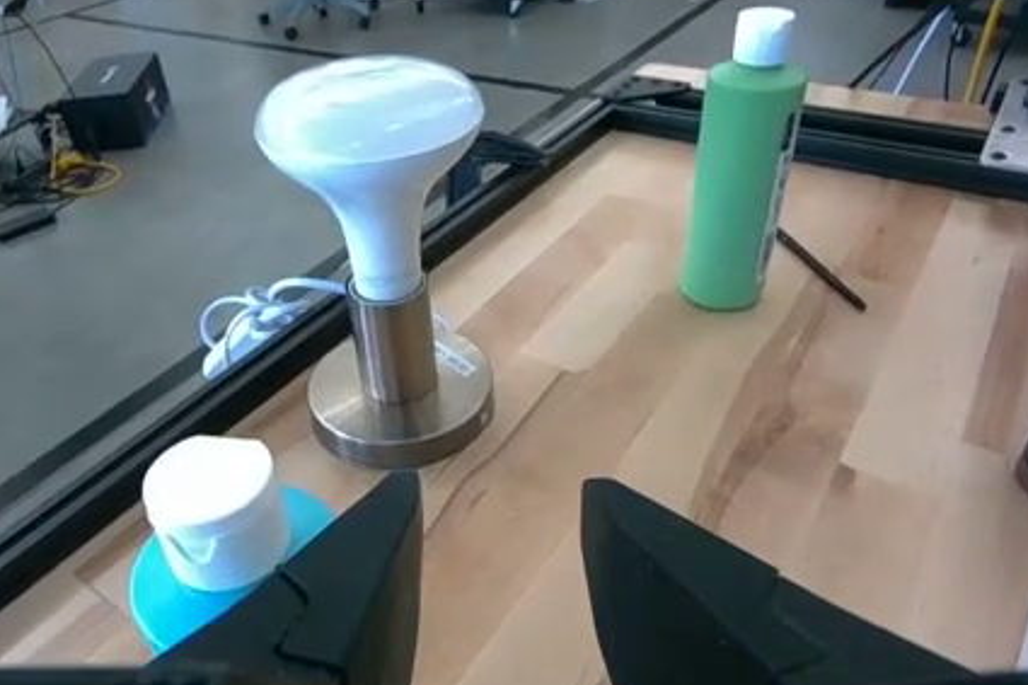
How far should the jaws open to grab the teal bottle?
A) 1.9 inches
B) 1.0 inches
A
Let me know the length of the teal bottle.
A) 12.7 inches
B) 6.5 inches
B
